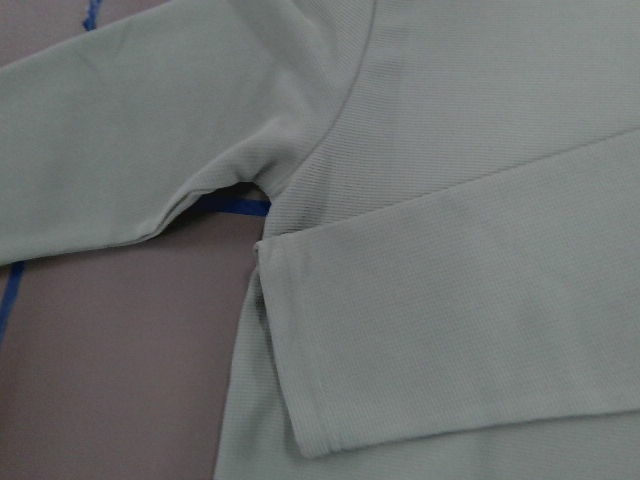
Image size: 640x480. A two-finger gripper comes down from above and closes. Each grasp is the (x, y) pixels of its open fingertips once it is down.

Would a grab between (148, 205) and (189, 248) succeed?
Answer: No

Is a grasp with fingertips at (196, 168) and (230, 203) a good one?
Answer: Yes

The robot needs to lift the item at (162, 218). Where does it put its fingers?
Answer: [[193, 162], [236, 207]]

